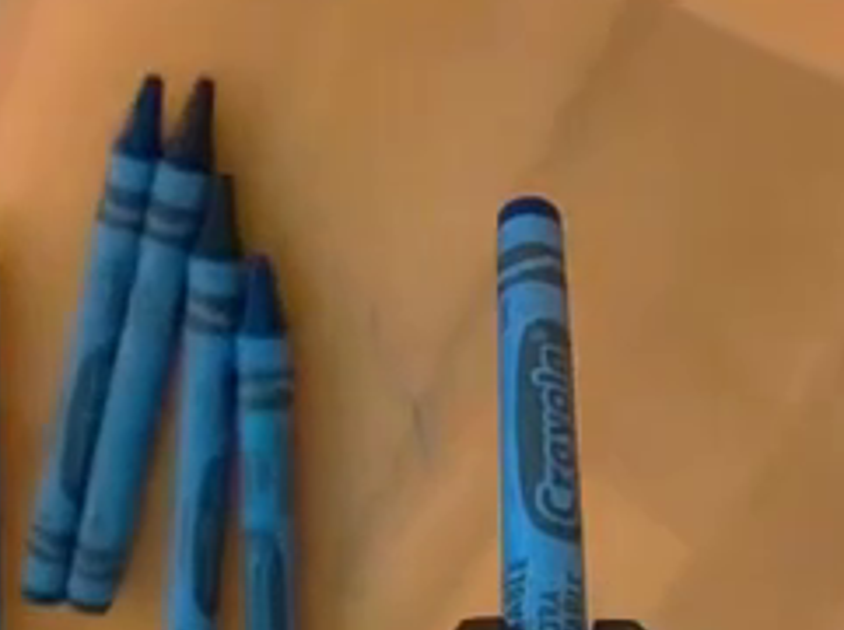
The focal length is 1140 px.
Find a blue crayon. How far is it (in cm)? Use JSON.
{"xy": [110, 257], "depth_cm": 17.4}
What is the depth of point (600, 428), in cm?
16.6
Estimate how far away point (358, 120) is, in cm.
16.4
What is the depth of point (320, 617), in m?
0.191
